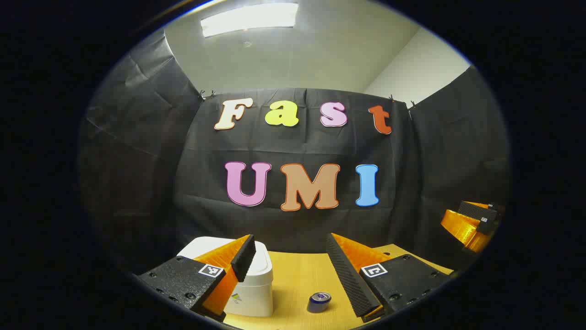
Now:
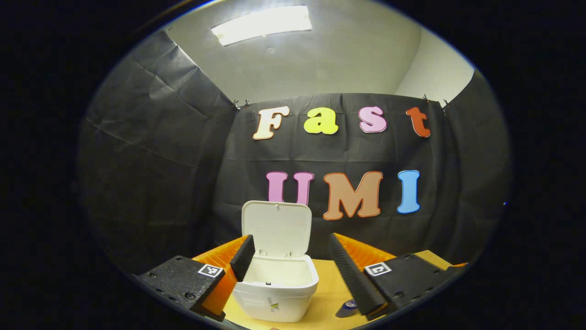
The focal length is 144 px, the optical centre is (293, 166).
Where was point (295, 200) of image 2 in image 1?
[252, 190]
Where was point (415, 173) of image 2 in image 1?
[374, 167]
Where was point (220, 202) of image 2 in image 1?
[180, 193]
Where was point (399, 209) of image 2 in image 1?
[358, 202]
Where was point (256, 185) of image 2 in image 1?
[215, 175]
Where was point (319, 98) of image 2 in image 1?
[283, 92]
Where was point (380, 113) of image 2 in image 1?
[341, 109]
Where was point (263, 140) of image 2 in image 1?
[224, 130]
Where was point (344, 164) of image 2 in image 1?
[301, 155]
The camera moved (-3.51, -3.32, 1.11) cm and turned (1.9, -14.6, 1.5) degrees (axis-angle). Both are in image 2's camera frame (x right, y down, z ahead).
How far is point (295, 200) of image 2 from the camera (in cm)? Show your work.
In image 1: (252, 190)
Lens distortion: small
Corrected for the turn = (252, 190) rotated by (-1.9, 14.6, -1.5) degrees = (290, 195)
Parallax in x = 290 - 295 = -5 px, too small to triangulate
Estimated depth ≈ 80.1 cm
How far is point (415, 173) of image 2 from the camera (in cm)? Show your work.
In image 1: (374, 167)
Lens distortion: too large to triangulate
Estimated depth ≈ 62.4 cm
